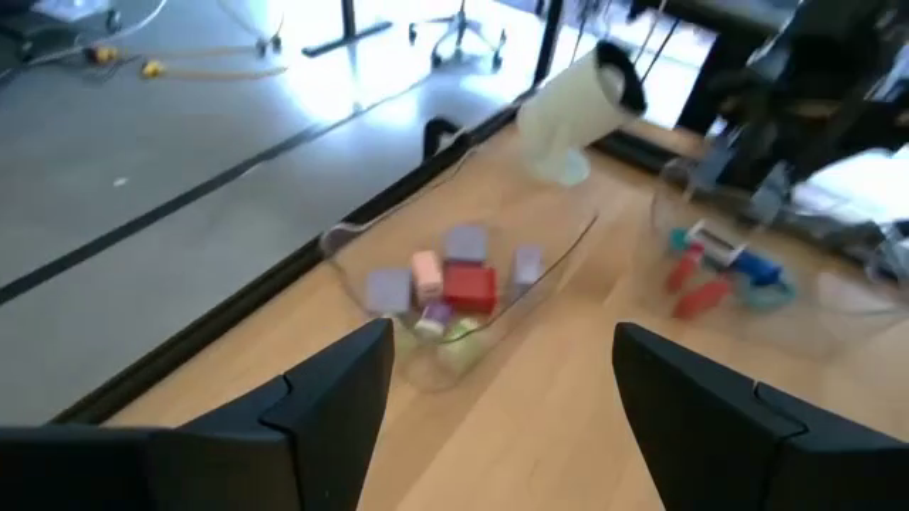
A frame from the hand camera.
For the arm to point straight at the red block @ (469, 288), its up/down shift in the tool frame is 143 millimeters down.
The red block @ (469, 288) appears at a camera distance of 495 millimeters.
